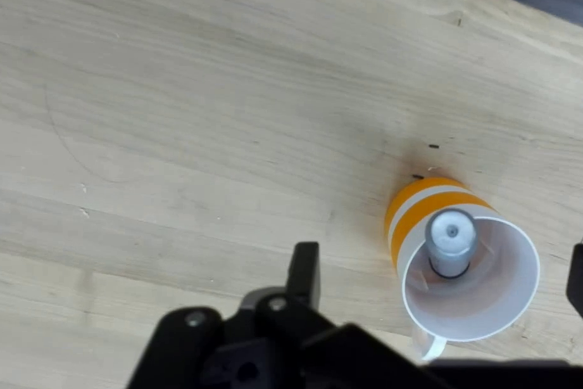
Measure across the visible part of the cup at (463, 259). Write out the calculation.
True size: about 10.0 cm
Endpoints: (435, 177), (490, 336)
Apparent size = sqrt((490 - 435)^2 + (336 - 177)^2) = 168 px
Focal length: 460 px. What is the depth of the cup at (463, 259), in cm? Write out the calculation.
Depth = focal length * true size / apparent size = 460 * 10.0 / 168 = 27.4 cm
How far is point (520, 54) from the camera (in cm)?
28.2
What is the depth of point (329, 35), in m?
0.267
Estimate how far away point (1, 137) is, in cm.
26.7
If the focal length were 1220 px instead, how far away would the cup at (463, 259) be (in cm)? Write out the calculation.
Depth = focal length * true size / apparent size = 1220 * 10.0 / 168 = 72.6 cm
